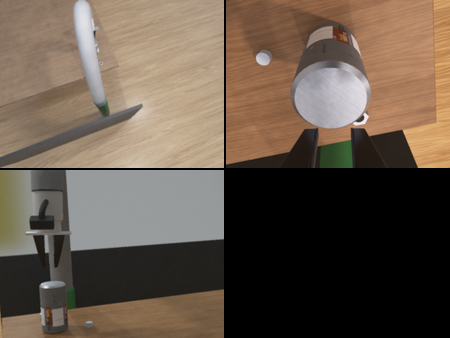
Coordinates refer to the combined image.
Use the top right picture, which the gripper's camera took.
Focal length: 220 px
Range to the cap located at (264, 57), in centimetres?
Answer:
About 27.4 centimetres from the camera.
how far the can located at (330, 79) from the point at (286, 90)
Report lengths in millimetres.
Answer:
It comes to 161 millimetres.
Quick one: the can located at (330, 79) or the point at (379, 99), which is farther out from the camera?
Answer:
The farther one is the point at (379, 99).
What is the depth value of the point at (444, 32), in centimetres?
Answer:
Around 90.5 centimetres.
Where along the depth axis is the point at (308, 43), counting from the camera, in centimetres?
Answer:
22.5 centimetres, roughly.
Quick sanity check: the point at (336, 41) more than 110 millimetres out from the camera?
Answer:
Yes
